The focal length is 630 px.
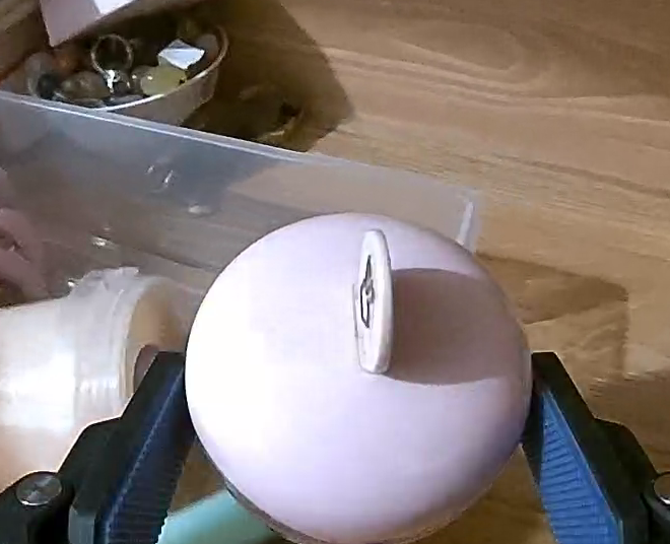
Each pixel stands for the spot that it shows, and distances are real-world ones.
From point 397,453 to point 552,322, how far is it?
181mm

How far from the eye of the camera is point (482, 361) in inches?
3.94

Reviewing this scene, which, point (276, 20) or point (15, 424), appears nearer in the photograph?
point (15, 424)

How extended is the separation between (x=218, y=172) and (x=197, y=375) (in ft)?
0.450

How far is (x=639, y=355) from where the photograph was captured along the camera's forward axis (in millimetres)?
239

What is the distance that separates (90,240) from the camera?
0.934ft

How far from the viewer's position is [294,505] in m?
0.092

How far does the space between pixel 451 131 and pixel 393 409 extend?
0.859 ft

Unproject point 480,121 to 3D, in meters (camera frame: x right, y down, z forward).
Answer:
(0.077, -0.079, 0.320)

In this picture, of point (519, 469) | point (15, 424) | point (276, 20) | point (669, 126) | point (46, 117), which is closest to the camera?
point (15, 424)

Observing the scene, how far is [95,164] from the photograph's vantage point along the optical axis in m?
0.249

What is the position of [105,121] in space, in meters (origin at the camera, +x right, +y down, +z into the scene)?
(-0.089, -0.056, 0.225)

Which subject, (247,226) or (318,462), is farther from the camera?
(247,226)

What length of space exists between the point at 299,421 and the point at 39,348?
7.2cm

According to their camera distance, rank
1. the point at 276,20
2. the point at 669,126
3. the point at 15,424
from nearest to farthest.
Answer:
1. the point at 15,424
2. the point at 669,126
3. the point at 276,20

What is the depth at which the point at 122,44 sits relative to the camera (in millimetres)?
282

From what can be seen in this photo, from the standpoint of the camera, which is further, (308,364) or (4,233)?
(4,233)

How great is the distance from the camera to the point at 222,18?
0.329 meters

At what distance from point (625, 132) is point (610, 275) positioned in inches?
3.11

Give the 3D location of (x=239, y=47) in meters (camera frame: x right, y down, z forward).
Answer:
(-0.056, -0.127, 0.339)

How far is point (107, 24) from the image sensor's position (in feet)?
0.906

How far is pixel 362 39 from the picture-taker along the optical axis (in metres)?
0.312

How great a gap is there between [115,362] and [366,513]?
62 mm
